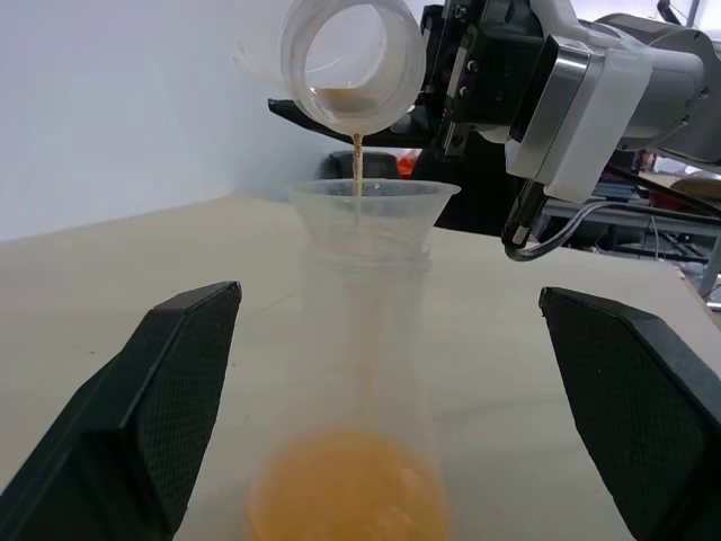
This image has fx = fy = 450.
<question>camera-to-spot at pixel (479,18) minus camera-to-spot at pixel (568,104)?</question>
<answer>2.4 cm.</answer>
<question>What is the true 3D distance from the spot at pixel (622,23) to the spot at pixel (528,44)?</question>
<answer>7.4 cm.</answer>
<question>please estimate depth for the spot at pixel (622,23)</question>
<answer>19.5 cm.</answer>
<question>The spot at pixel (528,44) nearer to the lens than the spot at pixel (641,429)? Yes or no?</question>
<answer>No.</answer>
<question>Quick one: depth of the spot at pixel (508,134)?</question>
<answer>17.4 cm.</answer>
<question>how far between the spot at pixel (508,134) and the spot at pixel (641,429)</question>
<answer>13.3 cm.</answer>
